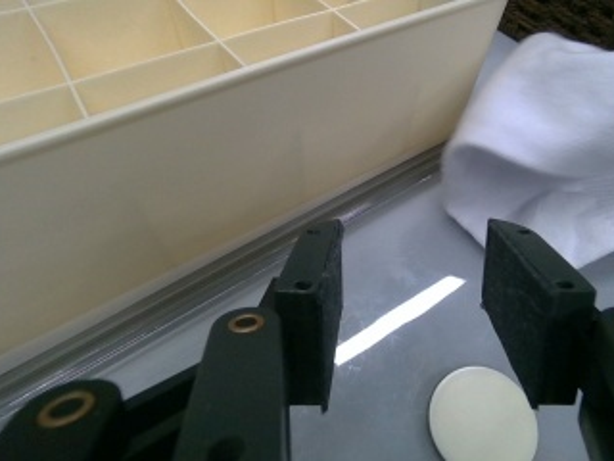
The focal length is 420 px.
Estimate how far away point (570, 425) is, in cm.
13.9
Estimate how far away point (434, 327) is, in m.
0.158
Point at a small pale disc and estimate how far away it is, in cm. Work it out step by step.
Pixel: (484, 419)
Edges: (428, 413), (534, 413)
Span in pixels = 534 − 428 = 106 px
Actual span ≈ 3.5 cm
Distance = focal length × actual span / span in pixels = 420 × 3.5 / 106 = 13.9 cm
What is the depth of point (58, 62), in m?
0.154
